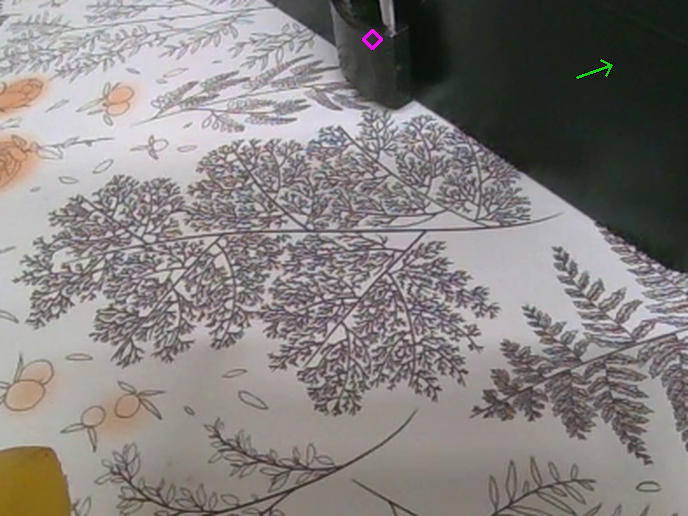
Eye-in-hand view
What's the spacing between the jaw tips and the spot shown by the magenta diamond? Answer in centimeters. approx. 14.6 centimeters
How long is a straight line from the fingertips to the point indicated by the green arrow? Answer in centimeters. approx. 10.4 centimeters
